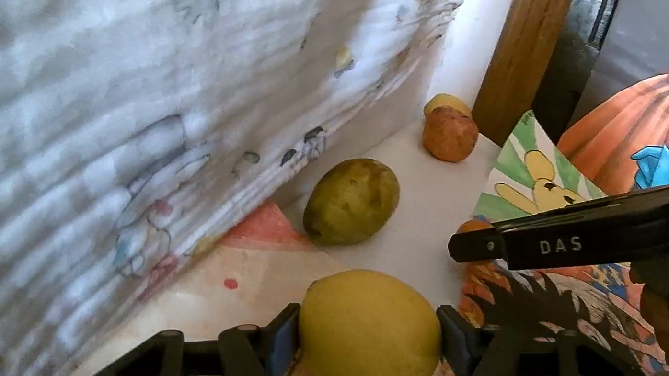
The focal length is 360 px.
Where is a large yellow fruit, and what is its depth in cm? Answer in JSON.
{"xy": [370, 335], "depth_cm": 11.7}
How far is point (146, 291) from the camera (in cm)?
11.6
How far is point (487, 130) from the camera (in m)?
0.476
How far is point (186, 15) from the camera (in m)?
0.068
